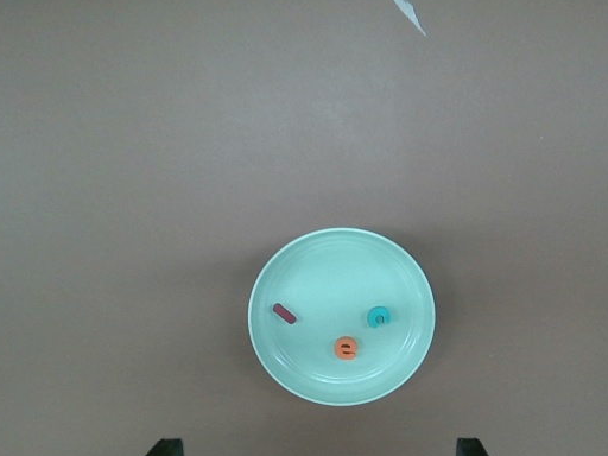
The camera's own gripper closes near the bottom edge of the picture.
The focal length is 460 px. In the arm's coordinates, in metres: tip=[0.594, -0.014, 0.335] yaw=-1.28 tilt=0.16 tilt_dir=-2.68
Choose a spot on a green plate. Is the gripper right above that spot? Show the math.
Green plate: at (335, 274)
Going straight down, the gripper lands at: (331, 255)
Offset right in the picture ≈ 0.004 m
Offset up in the picture ≈ -0.022 m
Picture right, in the arm's axes = (cos(yaw), sin(yaw)) = (cos(-1.28), sin(-1.28)) = (0.287, -0.958)
Picture up, in the arm's axes = (-sin(yaw), cos(yaw)) = (0.958, 0.287)
Move = offset right × picture right + offset up × picture up = 0.004 × (0.287, -0.958) + (-0.022) × (0.958, 0.287) = (-0.020, -0.010) m
Target = tip + move = (0.594, -0.014) + (-0.020, -0.010) = (0.574, -0.024) m
Length of the move = √((-0.020)² + (-0.010)²) = 0.022 m
Lined up (within 0.02 m)? 0.022 ≥ 0.02, so no
